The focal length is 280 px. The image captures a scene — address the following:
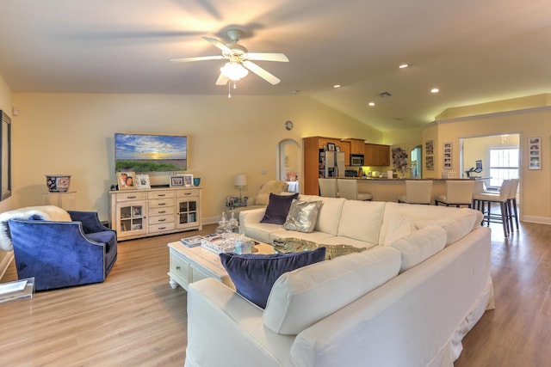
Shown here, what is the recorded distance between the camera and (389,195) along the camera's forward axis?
543 cm

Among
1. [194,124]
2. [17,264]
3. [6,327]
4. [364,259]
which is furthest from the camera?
[194,124]

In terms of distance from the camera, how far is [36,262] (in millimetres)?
2832

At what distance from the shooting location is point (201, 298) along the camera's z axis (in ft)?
4.89

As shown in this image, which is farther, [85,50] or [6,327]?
[85,50]

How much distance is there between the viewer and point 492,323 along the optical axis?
7.29 feet

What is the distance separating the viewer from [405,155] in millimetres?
9742

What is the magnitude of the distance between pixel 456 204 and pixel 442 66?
2.50 m

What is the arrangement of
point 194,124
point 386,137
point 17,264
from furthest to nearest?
point 386,137, point 194,124, point 17,264

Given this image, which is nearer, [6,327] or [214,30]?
[6,327]

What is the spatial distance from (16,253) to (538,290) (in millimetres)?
5204

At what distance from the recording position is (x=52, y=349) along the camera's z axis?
196 cm

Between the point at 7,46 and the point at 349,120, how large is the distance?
7.88 meters

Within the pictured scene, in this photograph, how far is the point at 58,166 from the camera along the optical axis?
4727 mm

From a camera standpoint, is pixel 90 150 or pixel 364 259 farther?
pixel 90 150

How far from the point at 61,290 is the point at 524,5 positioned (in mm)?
5827

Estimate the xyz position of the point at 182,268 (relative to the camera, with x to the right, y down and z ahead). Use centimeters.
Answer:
(-91, 84, 274)

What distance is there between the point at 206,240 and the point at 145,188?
275 cm

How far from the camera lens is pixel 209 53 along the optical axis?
3.70 metres

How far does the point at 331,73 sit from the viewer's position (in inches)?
199

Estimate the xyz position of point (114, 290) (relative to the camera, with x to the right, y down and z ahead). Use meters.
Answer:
(-1.66, 1.11, 2.88)

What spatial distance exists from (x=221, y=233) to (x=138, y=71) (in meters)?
2.70

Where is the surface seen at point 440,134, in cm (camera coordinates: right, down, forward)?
(437, -130, 742)
